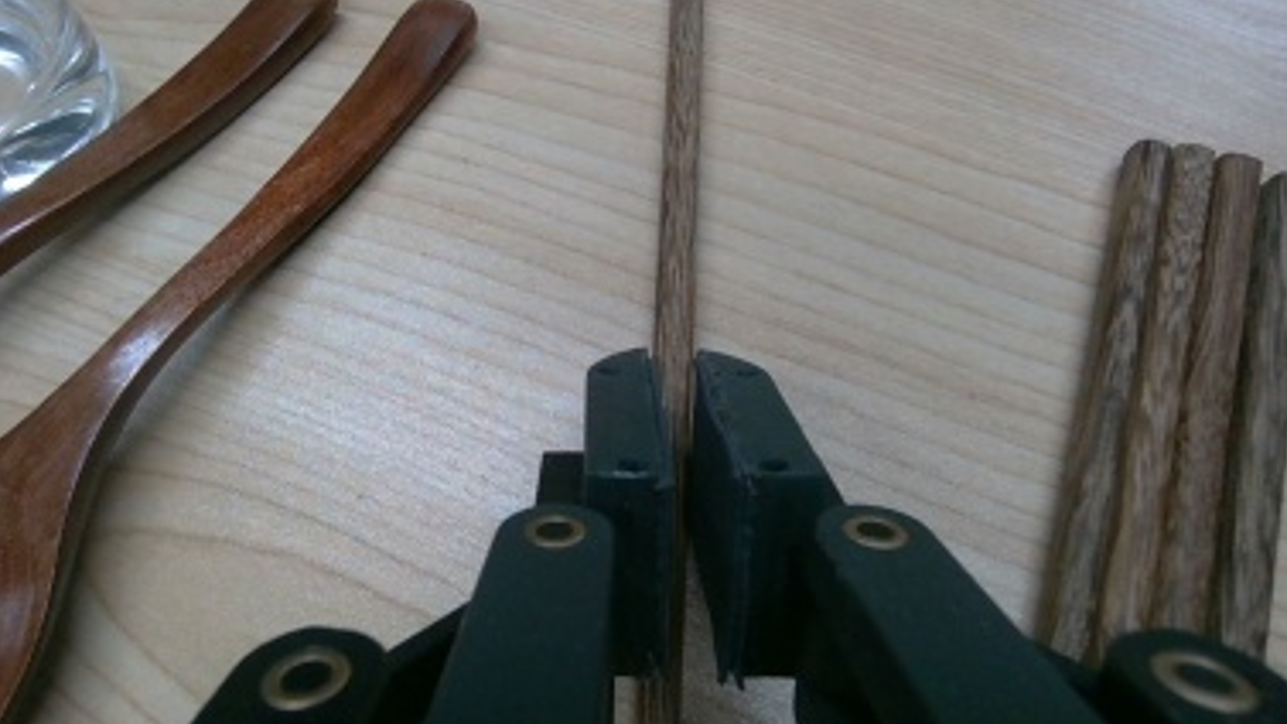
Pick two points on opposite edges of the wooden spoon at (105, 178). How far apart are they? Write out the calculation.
True span ~ 1.1 cm
Opposite edges: (82, 148), (122, 199)
Span in the image = sqrt((122 - 82)**2 + (199 - 148)**2) = 65 px
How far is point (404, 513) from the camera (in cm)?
11.2
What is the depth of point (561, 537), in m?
0.07
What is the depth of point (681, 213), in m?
0.14
